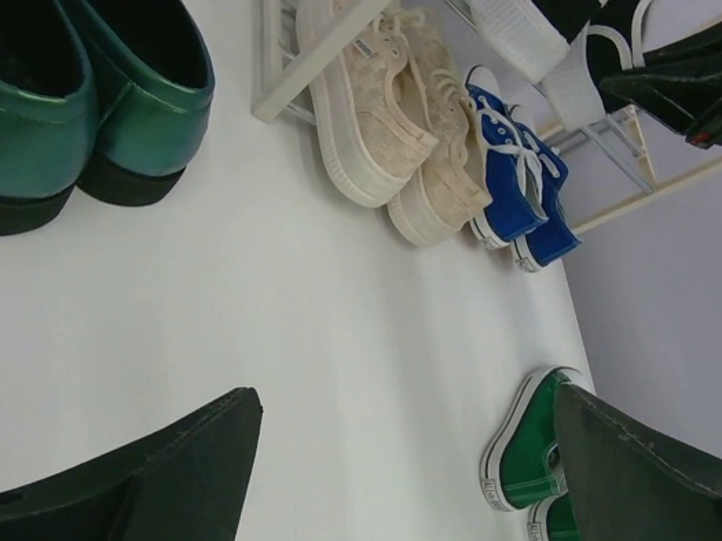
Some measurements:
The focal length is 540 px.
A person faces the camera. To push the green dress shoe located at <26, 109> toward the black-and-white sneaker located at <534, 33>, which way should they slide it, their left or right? left
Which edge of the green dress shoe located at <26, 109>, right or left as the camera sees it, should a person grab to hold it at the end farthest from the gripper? left
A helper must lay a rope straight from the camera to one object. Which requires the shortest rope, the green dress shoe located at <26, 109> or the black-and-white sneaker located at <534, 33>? the green dress shoe
